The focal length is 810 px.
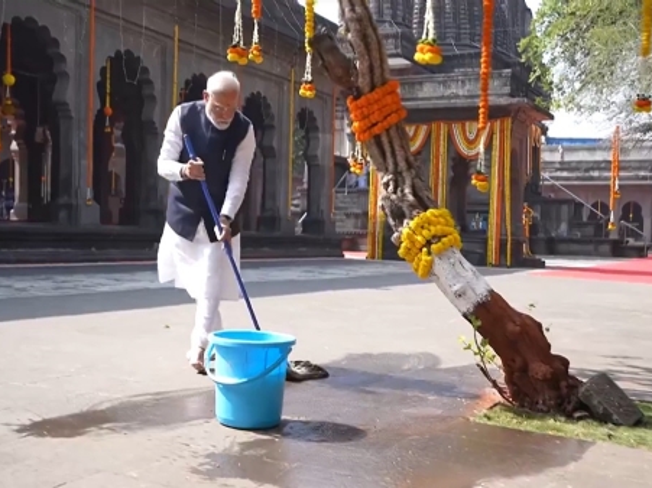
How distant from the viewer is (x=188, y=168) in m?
4.65

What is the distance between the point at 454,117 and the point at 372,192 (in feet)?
11.1

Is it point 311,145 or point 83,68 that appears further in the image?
point 311,145

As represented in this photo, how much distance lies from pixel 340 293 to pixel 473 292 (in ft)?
23.3

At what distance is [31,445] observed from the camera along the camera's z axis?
3425 millimetres

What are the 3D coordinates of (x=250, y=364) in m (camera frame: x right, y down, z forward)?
(-0.35, 0.56, 3.75)

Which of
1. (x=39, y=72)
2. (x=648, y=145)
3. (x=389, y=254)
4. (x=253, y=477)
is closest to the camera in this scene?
(x=253, y=477)

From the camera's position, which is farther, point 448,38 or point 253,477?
point 448,38

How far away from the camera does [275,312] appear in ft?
28.4

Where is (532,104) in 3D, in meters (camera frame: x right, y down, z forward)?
(6.04, -4.07, 23.71)

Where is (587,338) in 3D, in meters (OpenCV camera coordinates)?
(2.41, 0.87, 7.48)

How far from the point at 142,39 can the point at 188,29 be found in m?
1.85

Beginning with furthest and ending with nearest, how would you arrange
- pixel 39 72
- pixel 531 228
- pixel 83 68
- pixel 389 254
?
1. pixel 531 228
2. pixel 389 254
3. pixel 39 72
4. pixel 83 68

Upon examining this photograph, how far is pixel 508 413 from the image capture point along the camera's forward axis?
14.1 feet

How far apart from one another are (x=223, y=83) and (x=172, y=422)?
200 centimetres

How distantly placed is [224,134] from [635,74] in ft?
39.2

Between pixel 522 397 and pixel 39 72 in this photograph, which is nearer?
pixel 522 397

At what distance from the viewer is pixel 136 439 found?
141 inches

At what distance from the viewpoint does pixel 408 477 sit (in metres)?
3.21

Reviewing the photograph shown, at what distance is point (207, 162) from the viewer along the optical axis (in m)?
4.94

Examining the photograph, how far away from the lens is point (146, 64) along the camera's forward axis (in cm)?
1960

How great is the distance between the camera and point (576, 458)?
3.54 m

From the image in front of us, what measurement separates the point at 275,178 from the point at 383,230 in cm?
371
